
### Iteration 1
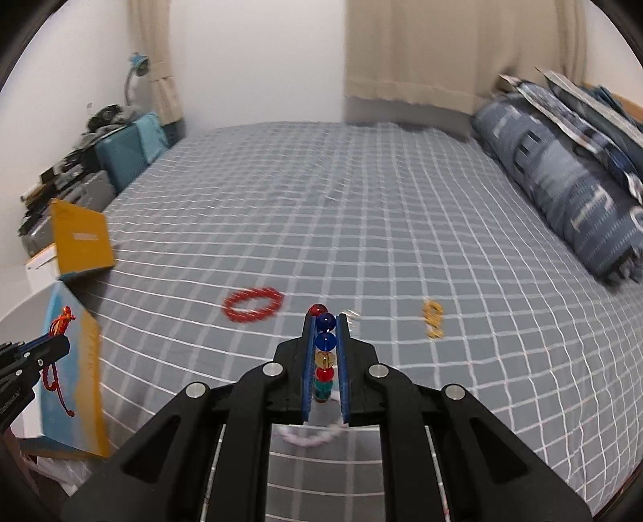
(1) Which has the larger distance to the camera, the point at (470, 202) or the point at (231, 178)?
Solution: the point at (231, 178)
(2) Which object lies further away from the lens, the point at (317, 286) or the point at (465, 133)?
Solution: the point at (465, 133)
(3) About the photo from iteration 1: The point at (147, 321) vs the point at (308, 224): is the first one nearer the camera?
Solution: yes

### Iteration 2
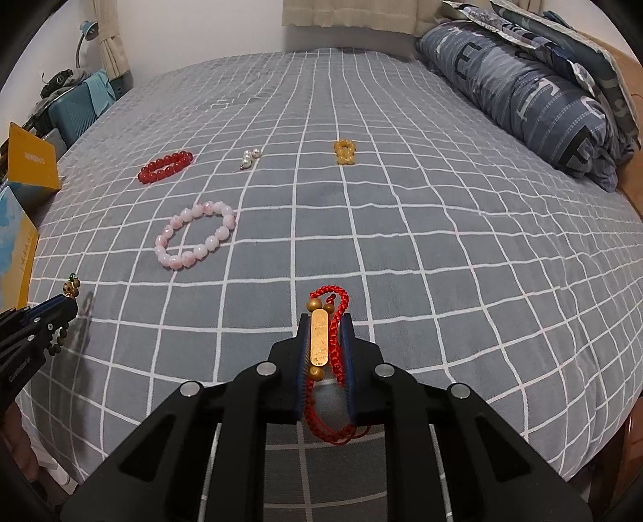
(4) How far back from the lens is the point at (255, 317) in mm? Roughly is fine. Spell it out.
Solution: one hundred fifty-four millimetres
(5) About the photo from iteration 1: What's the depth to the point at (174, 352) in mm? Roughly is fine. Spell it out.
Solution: two hundred seventy millimetres
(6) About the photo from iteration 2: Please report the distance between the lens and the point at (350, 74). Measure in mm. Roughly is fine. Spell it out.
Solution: six hundred forty-six millimetres
